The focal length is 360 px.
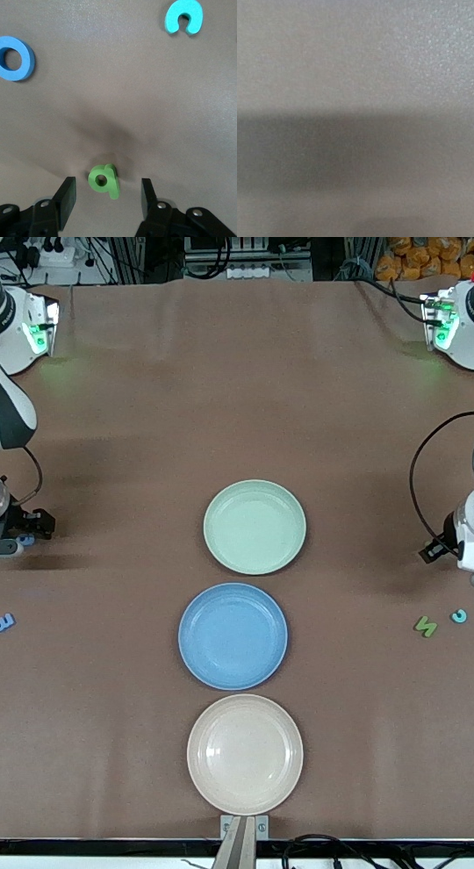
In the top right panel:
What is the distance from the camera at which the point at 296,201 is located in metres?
0.13

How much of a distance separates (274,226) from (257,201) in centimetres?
1.1

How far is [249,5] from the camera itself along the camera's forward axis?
13.2 centimetres

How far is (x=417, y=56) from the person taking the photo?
0.13m

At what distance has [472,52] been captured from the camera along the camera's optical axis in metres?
0.12

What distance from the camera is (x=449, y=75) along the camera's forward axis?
4.90 inches

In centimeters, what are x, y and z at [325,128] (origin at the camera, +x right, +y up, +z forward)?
(-1.0, -0.4, 13.0)

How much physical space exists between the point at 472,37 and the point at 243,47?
0.262 feet

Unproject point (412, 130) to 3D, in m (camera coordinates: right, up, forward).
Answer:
(0.020, -0.004, 0.126)

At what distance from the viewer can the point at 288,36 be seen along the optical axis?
0.13m

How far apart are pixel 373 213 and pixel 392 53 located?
57 millimetres

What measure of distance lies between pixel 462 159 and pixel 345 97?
0.153ft

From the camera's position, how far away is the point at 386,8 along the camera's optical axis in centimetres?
12.6

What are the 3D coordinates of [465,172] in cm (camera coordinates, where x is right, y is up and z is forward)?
(3.9, -1.9, 12.5)

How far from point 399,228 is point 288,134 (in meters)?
0.05

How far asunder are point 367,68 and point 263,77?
37mm

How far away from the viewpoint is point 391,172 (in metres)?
0.13

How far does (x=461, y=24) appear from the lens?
12.4 centimetres
